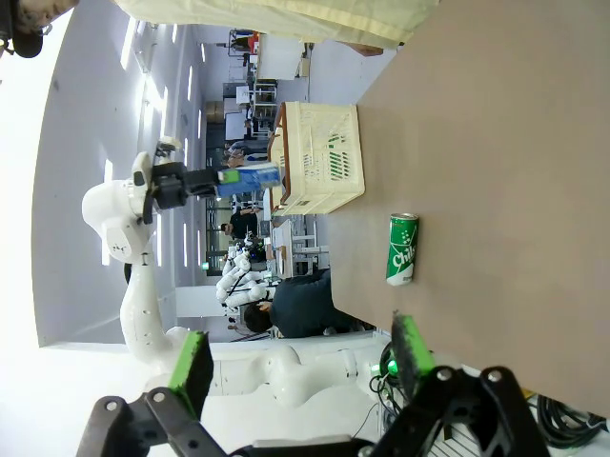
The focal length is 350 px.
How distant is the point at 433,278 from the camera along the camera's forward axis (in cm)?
58.2

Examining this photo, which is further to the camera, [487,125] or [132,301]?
[132,301]

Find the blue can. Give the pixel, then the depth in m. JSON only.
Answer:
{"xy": [246, 177], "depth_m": 0.662}

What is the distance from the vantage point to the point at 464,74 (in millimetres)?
444

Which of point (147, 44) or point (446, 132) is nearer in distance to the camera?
point (446, 132)

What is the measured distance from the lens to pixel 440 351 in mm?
552

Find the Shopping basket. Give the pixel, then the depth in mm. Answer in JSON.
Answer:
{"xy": [319, 167], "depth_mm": 851}

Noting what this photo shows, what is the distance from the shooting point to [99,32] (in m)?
2.436

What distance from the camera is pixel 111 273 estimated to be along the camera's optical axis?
2.972m

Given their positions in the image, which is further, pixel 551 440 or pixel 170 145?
pixel 170 145

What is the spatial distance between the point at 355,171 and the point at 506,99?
522mm

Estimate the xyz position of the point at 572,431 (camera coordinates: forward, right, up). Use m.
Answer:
(0.333, 0.394, -0.292)

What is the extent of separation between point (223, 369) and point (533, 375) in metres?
0.794

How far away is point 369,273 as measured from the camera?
34.42 inches

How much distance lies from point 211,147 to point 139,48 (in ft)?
6.599

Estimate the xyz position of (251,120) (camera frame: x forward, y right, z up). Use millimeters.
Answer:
(5220, -867, 1817)

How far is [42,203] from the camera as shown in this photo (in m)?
1.900

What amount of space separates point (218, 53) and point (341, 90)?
3.054 meters

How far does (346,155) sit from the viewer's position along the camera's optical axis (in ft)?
2.860

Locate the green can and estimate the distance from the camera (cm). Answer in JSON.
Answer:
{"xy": [402, 249], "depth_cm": 61.7}
